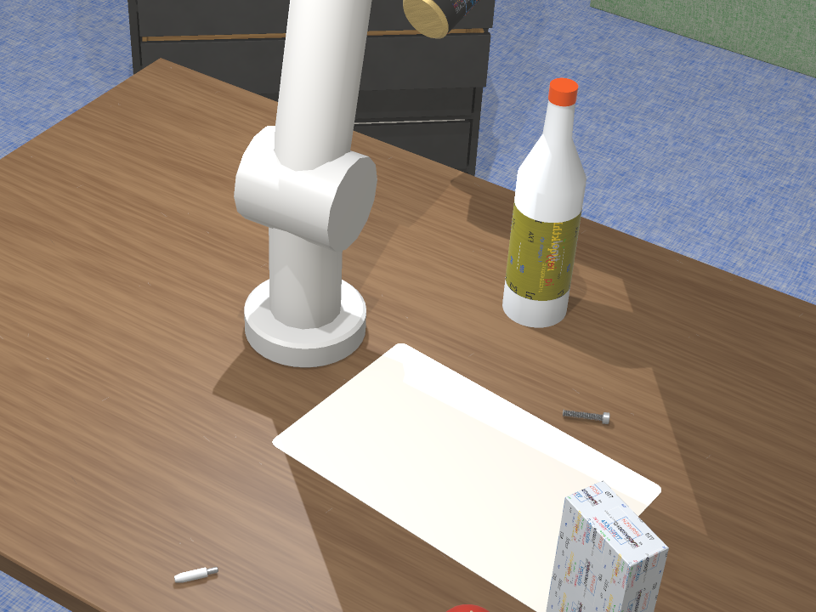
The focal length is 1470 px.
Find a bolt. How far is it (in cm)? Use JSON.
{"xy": [588, 416], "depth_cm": 158.6}
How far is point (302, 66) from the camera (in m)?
1.47
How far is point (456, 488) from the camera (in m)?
1.50
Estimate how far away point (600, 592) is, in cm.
125.1
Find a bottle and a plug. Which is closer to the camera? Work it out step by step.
Bottle: pixel (546, 218), depth ≈ 161.3 cm
Plug: pixel (195, 575), depth ≈ 138.9 cm
Compare the depths: 138.9 < 161.3
Closer to the camera: plug
